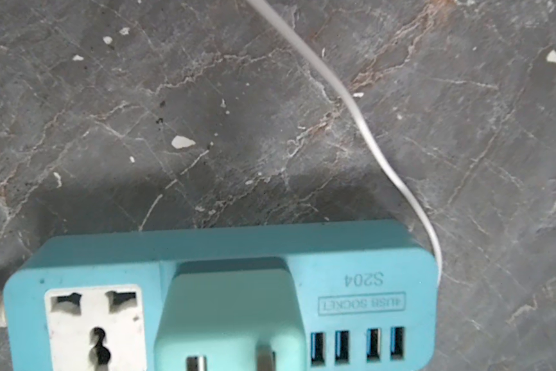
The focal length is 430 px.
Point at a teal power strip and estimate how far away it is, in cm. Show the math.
Position in the image: (91, 293)
Edge pixels: (8, 334), (435, 313)
Size in the image = √((435 − 8)² + (334 − 313)²) = 428 px
True size ≈ 15.7 cm
Distance = focal length × true size / size in the image = 430 × 15.7 / 428 = 15.8 cm
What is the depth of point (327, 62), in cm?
17.7
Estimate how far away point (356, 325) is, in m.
0.17
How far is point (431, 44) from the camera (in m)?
0.18
